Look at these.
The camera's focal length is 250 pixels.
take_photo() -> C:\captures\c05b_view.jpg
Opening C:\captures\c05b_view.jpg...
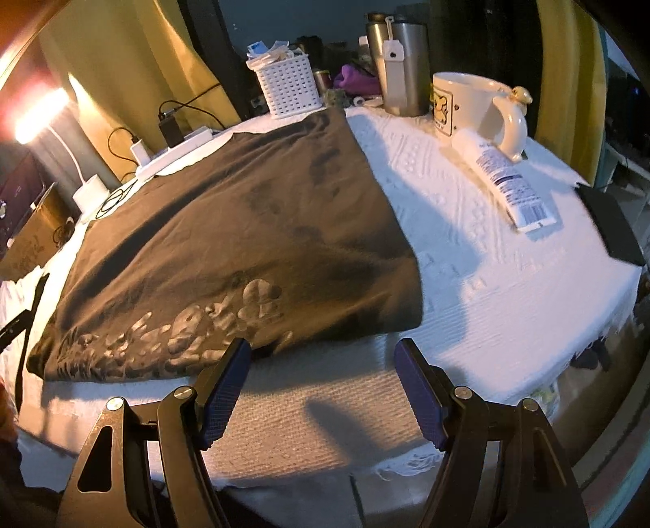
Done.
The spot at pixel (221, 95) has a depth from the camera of 39 cm.
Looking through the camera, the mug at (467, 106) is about 18 cm away.
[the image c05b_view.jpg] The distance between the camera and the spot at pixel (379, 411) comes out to 11 cm.
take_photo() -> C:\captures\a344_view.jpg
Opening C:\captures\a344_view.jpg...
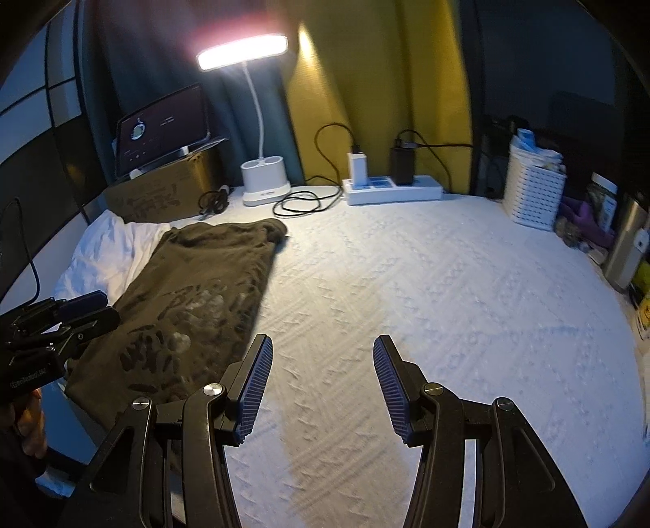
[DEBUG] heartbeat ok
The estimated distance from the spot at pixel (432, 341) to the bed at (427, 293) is 7 cm.
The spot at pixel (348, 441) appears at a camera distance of 16 cm.
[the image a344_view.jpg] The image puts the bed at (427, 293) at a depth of 26 cm.
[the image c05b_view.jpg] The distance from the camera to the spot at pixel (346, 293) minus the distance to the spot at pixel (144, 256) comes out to -8 cm.
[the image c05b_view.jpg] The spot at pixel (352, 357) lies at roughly 13 cm from the camera.
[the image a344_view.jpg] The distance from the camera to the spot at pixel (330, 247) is 35 cm.
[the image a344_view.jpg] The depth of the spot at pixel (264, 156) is 49 cm.
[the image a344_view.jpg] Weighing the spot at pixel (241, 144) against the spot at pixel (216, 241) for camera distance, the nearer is the spot at pixel (216, 241).
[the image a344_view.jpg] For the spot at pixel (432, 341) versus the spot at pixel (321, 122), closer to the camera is the spot at pixel (432, 341).
